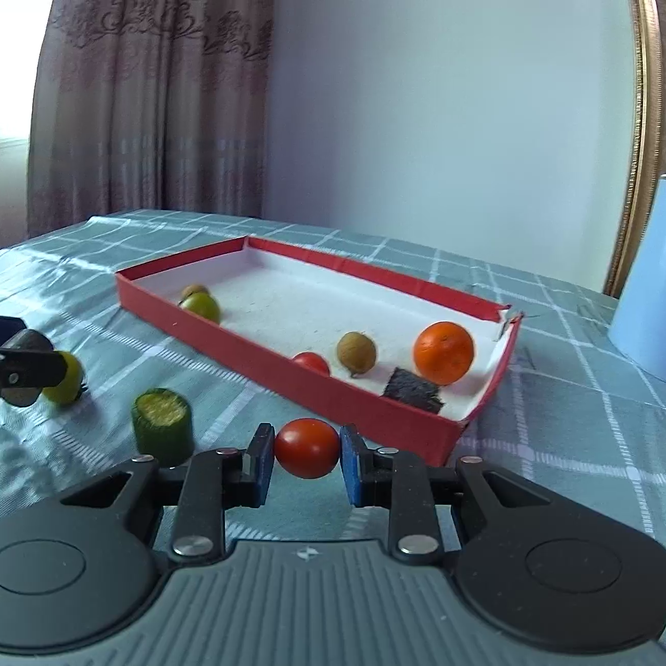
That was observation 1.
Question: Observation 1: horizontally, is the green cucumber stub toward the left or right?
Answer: Left.

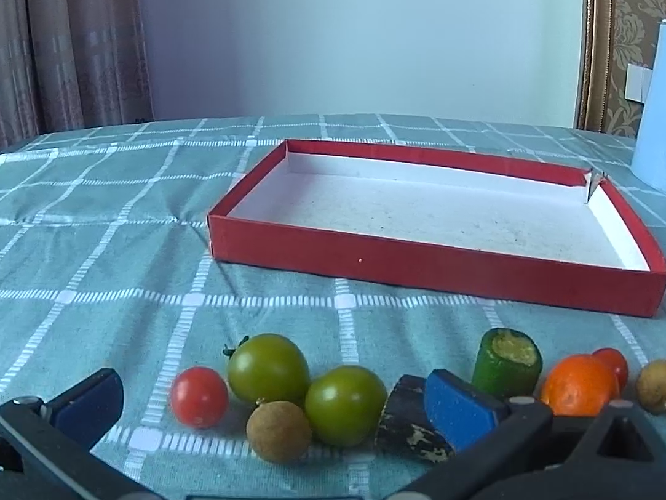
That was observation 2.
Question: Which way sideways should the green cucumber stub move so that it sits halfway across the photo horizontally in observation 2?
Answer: Left.

